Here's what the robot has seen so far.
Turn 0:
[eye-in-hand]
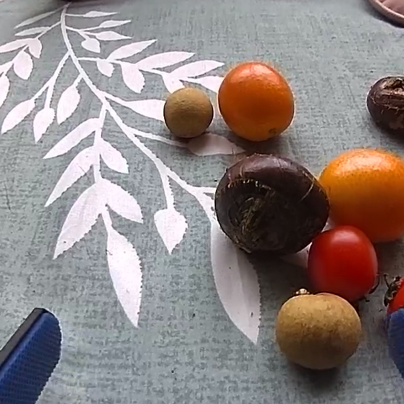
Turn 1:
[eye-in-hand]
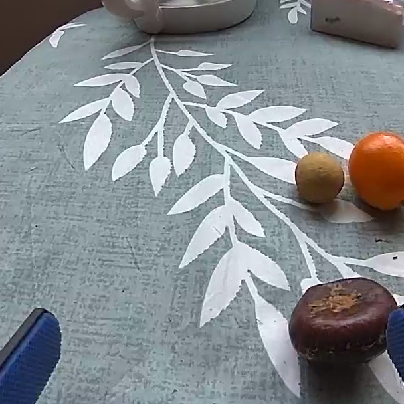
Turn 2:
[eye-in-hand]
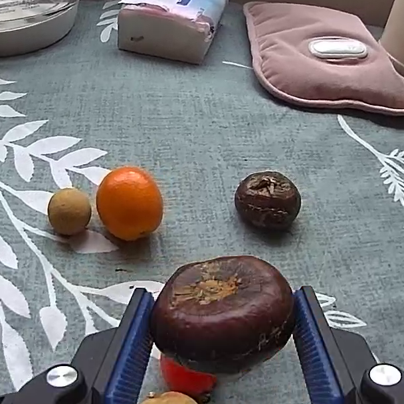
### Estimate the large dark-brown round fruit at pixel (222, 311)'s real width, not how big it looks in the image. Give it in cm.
Edge to edge, the large dark-brown round fruit at pixel (222, 311) spans 4.0 cm.

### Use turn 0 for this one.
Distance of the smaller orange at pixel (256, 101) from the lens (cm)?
The distance from the camera to the smaller orange at pixel (256, 101) is 19.0 cm.

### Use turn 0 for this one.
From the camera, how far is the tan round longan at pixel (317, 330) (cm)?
The tan round longan at pixel (317, 330) appears at a camera distance of 11.5 cm.

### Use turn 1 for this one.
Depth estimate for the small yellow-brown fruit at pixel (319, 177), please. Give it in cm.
The estimated depth of the small yellow-brown fruit at pixel (319, 177) from the camera is 20.2 cm.

